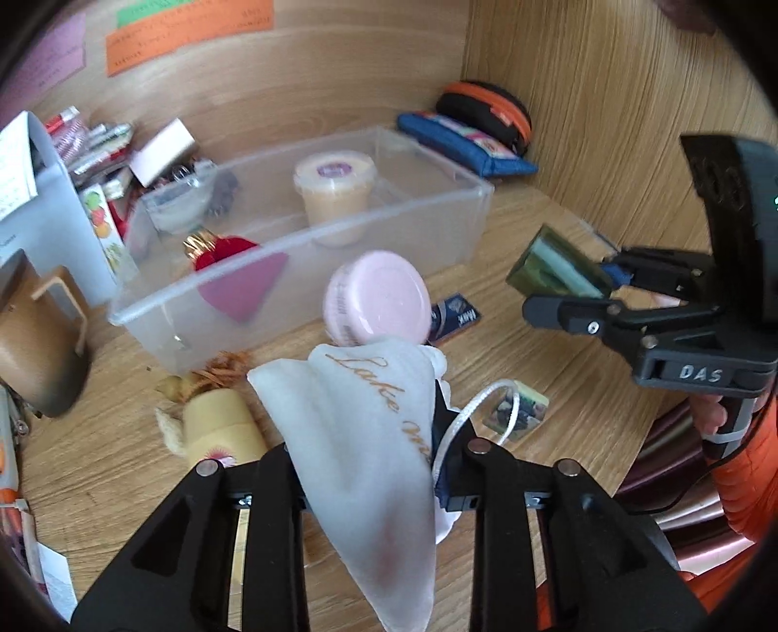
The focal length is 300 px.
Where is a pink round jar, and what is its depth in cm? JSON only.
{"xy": [380, 301], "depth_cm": 14.7}
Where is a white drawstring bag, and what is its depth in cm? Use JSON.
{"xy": [369, 438], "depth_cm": 7.2}
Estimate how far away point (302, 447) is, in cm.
7.0
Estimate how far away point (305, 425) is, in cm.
7.3
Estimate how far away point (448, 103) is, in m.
0.364
